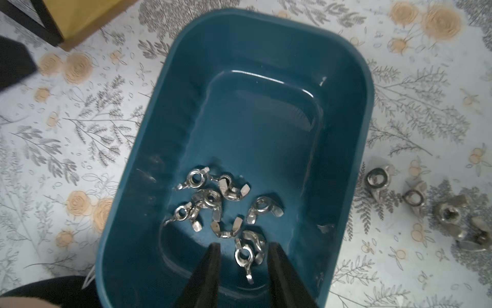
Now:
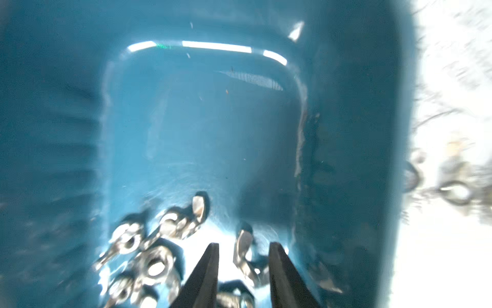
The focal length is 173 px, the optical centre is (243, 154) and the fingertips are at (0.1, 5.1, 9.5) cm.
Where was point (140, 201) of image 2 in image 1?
[207, 159]
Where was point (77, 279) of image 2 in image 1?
[158, 196]
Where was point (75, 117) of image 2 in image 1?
[192, 100]
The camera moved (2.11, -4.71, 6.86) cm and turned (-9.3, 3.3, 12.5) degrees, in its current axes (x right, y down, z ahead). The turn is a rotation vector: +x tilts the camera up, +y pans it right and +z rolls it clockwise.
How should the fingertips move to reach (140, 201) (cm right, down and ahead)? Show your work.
In image 1: (207, 159)
Lens distortion: small
With the camera's turn undone = (207, 159) rotated by (9.3, -3.3, -12.5) degrees = (195, 140)
Parallax in y = 140 - 201 = -61 px
Pixels from centre = 140 - 154 = -14 px
Depth = (focal length * move down - pixels from centre * move ahead) / parallax = (173 * (-4.71) - (-14) * 6.86) / (-61) = (-814.83 - (-96.04)) / (-61) = -718.79 / (-61) = 11.8 cm
Right of the camera ≈ -7.1 cm
Down from the camera ≈ 3.0 cm
Offset = (right, down, depth) - fingertips = (-7.1, 3.0, 11.8) - (0.1, 5.1, 9.5) = (-7.2, -2.1, 2.3) cm
Is that point where the fingertips would close? no
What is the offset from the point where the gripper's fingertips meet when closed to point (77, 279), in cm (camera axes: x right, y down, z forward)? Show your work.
In image 1: (158, 196)
Lens distortion: small
With the camera's turn undone = (158, 196) rotated by (9.3, -3.3, -12.5) degrees = (157, 186)
Parallax in y = 186 - 279 = -93 px
Pixels from centre = 186 - 154 = 32 px
Depth = (focal length * move down - pixels from centre * move ahead) / parallax = (173 * (-4.71) - 32 * 6.86) / (-93) = (-814.83 - 219.52) / (-93) = -1034.35 / (-93) = 11.1 cm
Right of the camera ≈ -10.7 cm
Down from the camera ≈ 7.5 cm
Offset = (right, down, depth) - fingertips = (-10.7, 7.5, 11.1) - (0.1, 5.1, 9.5) = (-10.8, 2.4, 1.6) cm
Is that point where the fingertips would close? no
